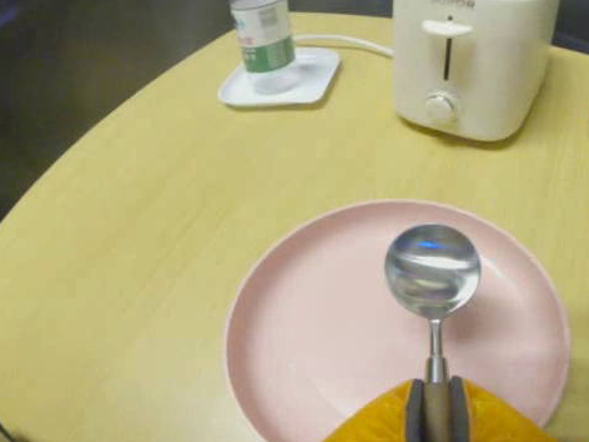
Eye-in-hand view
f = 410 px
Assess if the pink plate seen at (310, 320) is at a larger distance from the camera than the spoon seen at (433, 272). yes
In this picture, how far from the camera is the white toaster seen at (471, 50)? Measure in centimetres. Estimated at 27.6 cm.
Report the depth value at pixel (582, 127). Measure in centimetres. Somewhere near 34.1 cm.
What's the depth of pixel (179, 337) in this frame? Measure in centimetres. It's 29.3 cm away.
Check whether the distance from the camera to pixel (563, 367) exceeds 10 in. no
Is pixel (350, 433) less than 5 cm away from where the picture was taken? no
